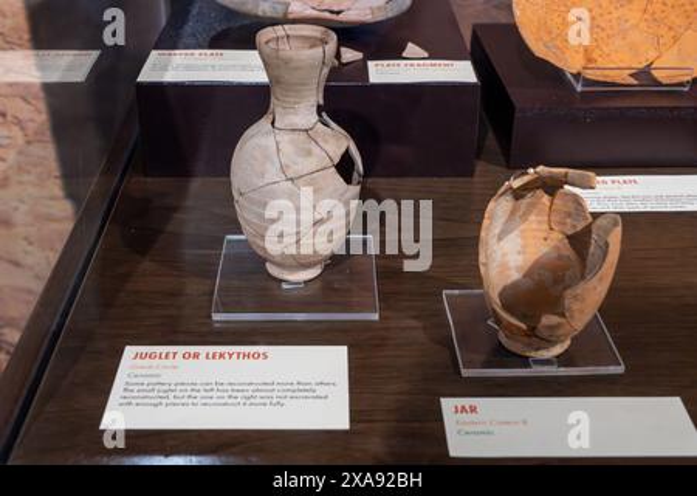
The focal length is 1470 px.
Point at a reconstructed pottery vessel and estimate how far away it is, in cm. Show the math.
Pixel: (296, 158)
Endpoints: (296, 25), (296, 279)
Apparent size = 279 − 25 = 254 px
True size ≈ 15.5 cm
Distance = focal length × true size ÷ apparent size = 1470 × 15.5 ÷ 254 = 89.7 cm
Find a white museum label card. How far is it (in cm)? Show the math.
Pixel: (228, 386)
Endpoints: (113, 389), (346, 386)
Apparent size = √((346 − 113)² + (389 − 386)²) = 233 px
True size ≈ 13.7 cm
Distance = focal length × true size ÷ apparent size = 1470 × 13.7 ÷ 233 = 86.4 cm
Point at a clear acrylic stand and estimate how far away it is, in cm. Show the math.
Pixel: (511, 365)
Endpoints: (451, 330), (623, 366)
Apparent size = √((623 − 451)² + (366 − 330)²) = 176 px
True size ≈ 10.8 cm
Distance = focal length × true size ÷ apparent size = 1470 × 10.8 ÷ 176 = 90.2 cm
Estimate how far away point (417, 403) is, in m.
0.872
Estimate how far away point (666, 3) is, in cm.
110.3
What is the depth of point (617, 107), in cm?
110.5
